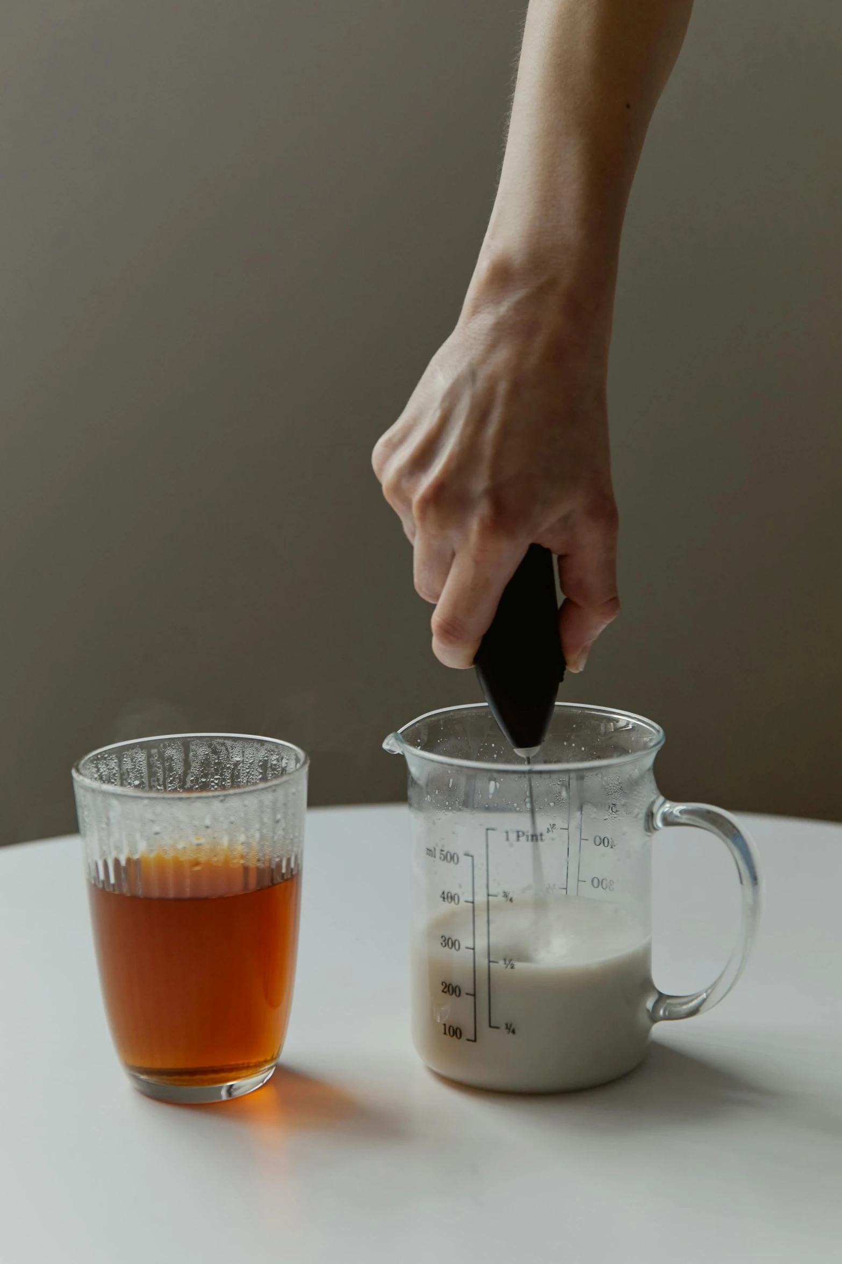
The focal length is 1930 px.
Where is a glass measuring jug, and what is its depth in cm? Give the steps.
Position in the image: (543, 897)
Opposite edges: (551, 1090), (558, 703)
Apparent size = sqrt((558 - 551)^2 + (1090 - 703)^2) = 387 px
Actual size ≈ 14.0 cm
Distance = focal length * actual size / apparent size = 1930 * 14.0 / 387 = 69.8 cm
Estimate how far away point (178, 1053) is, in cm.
68.6
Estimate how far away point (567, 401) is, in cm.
72.0
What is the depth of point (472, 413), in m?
0.717
